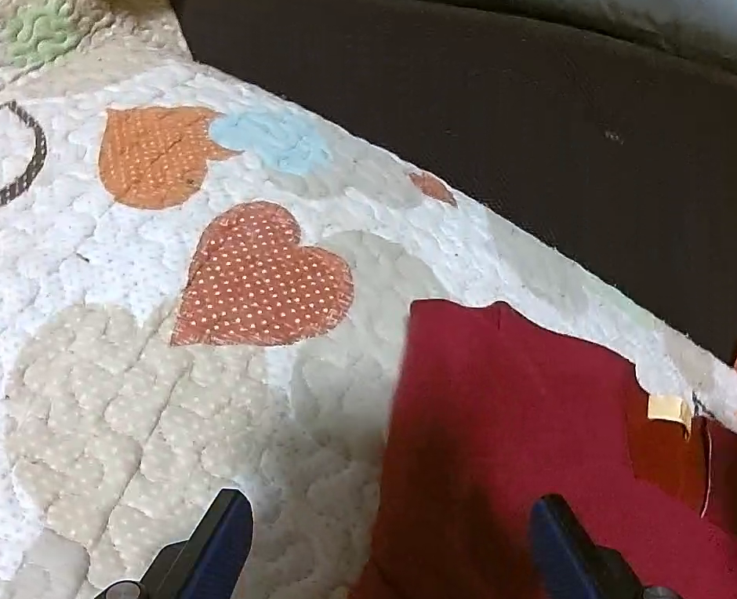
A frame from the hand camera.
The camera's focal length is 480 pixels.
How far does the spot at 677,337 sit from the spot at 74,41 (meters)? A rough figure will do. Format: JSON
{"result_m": 0.60}
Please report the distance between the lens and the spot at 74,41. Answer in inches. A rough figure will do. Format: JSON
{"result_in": 13}
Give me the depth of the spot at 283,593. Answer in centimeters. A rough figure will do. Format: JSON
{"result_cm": 15}
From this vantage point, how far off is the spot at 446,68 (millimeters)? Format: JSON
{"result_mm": 350}
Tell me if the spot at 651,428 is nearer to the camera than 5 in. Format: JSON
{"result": false}
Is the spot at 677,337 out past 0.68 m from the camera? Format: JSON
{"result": false}
